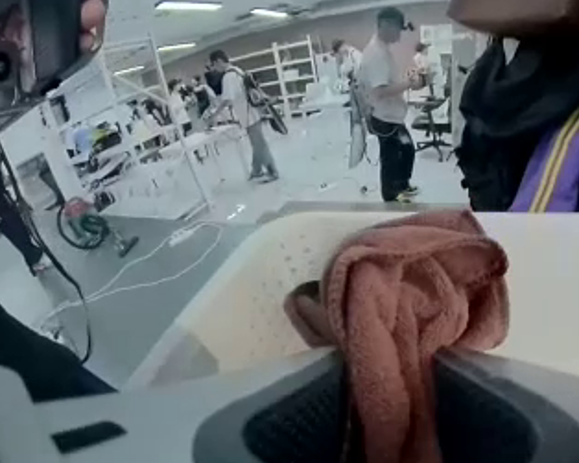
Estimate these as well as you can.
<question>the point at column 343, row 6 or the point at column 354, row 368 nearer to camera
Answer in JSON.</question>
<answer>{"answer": "point at column 354, row 368"}</answer>
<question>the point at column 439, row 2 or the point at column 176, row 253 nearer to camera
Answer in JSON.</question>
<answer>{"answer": "point at column 176, row 253"}</answer>
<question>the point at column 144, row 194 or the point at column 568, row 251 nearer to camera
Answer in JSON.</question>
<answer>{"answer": "point at column 568, row 251"}</answer>
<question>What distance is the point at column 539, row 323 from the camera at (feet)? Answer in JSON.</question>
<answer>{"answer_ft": 0.4}</answer>
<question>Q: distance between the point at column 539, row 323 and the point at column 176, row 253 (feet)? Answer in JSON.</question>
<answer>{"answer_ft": 9.3}</answer>
